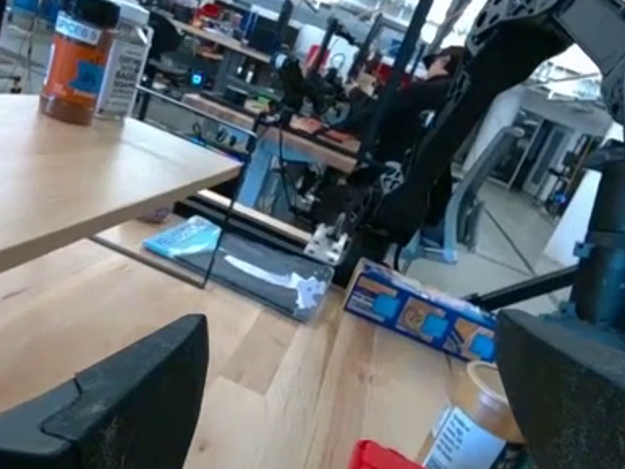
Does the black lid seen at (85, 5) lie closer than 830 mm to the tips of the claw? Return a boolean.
true

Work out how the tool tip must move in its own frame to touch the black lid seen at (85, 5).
left: 179 mm, up: 92 mm, forward: 352 mm

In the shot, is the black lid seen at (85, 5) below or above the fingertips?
above

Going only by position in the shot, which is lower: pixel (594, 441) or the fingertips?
pixel (594, 441)

